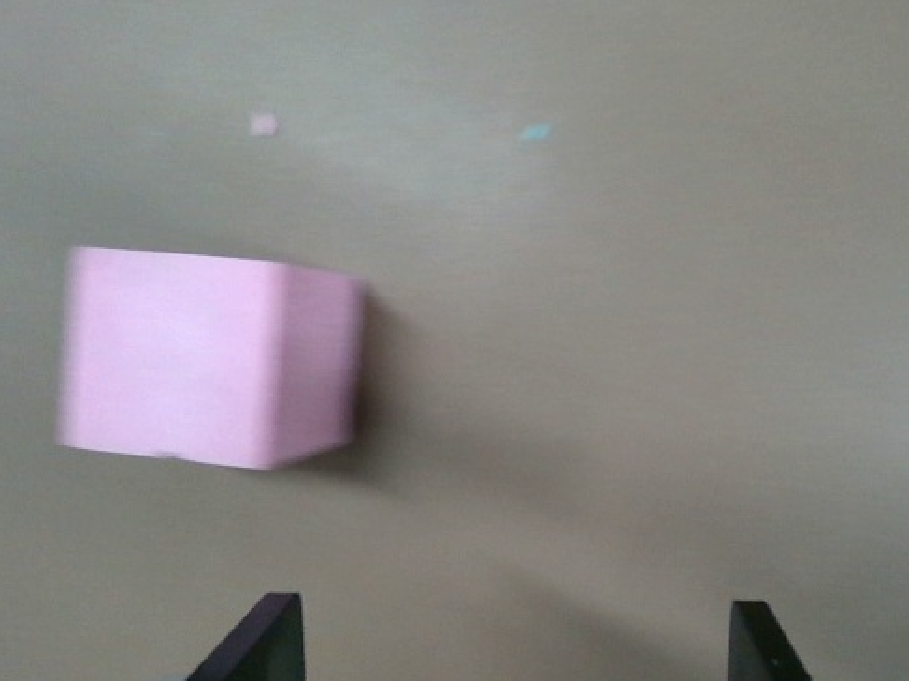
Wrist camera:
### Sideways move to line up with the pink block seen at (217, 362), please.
Left 3.4 inches

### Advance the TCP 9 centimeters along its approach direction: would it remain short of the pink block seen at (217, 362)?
No

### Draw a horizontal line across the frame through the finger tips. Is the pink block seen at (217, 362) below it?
No

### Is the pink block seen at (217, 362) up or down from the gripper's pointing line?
Up

